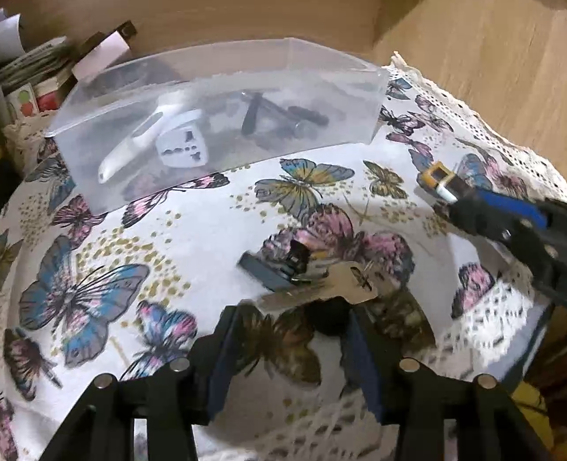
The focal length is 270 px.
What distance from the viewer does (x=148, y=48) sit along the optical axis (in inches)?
11.31

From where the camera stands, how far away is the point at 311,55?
0.265 metres

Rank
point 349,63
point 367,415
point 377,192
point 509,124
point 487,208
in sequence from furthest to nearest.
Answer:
1. point 509,124
2. point 349,63
3. point 377,192
4. point 487,208
5. point 367,415

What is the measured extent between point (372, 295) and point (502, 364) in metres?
0.092

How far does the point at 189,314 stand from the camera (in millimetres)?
123

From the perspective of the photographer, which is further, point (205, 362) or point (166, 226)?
point (166, 226)

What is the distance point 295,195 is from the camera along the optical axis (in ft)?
0.604

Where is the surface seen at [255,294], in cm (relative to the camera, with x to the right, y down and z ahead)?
(-1.5, 3.2, 13.3)

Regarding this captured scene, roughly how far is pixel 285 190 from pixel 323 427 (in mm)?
147

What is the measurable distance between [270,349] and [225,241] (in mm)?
68

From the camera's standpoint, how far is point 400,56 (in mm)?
359

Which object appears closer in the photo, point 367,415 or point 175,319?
point 367,415

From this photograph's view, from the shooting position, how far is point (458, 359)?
10.8 cm

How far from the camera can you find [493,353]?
105 mm

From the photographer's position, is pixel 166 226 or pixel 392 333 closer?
pixel 392 333

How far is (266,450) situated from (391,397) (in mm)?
62

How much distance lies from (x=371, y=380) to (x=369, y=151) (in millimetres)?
210

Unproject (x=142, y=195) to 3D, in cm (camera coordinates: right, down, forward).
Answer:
(-10.0, -2.6, 17.3)

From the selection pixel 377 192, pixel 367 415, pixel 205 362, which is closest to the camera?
pixel 205 362

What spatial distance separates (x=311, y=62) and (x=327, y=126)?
0.407ft

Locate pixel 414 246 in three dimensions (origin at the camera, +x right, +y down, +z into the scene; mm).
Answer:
(86, 10, 162)

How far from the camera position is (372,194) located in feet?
0.632

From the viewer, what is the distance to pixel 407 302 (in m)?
0.134
